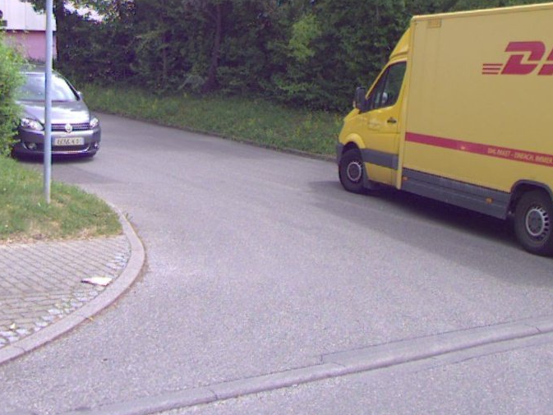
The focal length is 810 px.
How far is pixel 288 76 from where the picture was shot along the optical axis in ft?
65.2

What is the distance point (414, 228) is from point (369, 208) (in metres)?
1.35

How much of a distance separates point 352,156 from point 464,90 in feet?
10.5

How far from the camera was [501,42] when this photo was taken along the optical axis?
9972 millimetres

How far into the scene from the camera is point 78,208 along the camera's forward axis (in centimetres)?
882

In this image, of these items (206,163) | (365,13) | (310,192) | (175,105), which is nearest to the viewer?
(310,192)

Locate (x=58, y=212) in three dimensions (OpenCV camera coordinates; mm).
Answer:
(-2317, 64, 8452)

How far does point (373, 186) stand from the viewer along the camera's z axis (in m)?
13.6

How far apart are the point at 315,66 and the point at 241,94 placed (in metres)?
2.52

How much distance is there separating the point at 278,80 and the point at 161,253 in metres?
11.5

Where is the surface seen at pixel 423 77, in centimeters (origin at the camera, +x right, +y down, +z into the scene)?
(197, -173, 1149)

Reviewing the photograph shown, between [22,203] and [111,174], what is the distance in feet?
14.5

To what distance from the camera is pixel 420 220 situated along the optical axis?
35.9 feet

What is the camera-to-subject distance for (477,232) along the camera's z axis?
10378 millimetres

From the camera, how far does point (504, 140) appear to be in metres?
9.94

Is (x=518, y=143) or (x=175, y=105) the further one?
(x=175, y=105)

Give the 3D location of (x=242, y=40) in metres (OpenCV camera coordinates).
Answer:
(-0.91, -4.31, 21.66)

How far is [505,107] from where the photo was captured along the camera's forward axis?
990 cm

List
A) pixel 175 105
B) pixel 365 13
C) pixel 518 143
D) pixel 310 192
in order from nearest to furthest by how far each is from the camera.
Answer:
pixel 518 143 → pixel 310 192 → pixel 365 13 → pixel 175 105

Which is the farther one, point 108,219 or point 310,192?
point 310,192

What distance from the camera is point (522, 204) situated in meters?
9.84

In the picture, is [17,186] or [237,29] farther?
[237,29]

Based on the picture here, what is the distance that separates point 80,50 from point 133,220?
19773 millimetres
